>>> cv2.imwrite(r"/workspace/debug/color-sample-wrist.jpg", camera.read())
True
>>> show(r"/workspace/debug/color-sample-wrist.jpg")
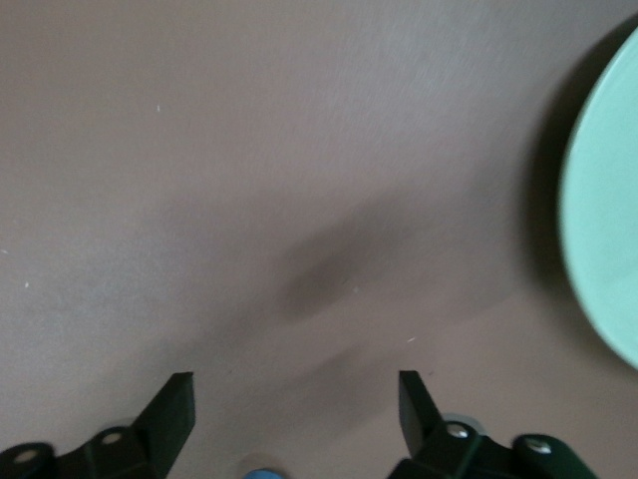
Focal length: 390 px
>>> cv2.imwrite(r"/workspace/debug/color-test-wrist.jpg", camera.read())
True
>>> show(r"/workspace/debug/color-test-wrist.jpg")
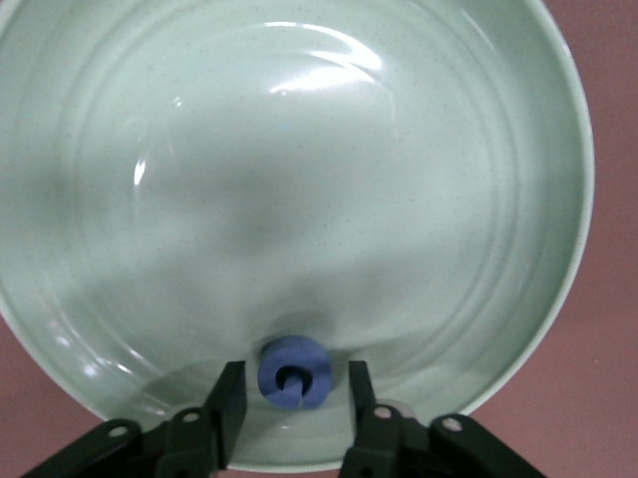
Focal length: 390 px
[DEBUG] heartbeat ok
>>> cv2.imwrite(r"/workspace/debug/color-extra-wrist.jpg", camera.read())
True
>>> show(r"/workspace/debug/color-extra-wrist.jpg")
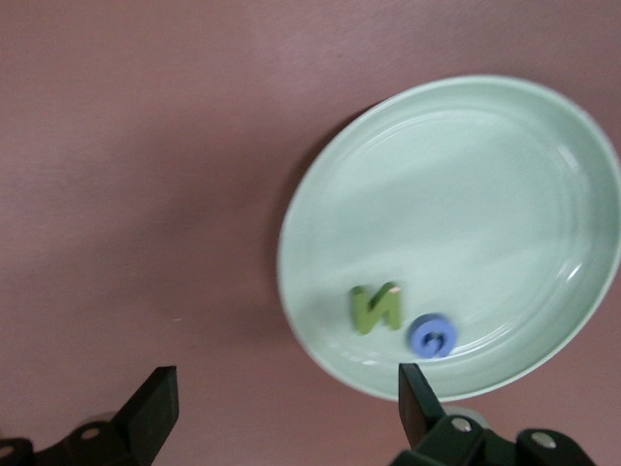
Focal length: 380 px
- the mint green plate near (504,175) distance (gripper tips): 0.17 m.
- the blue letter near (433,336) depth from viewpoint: 0.25 m.
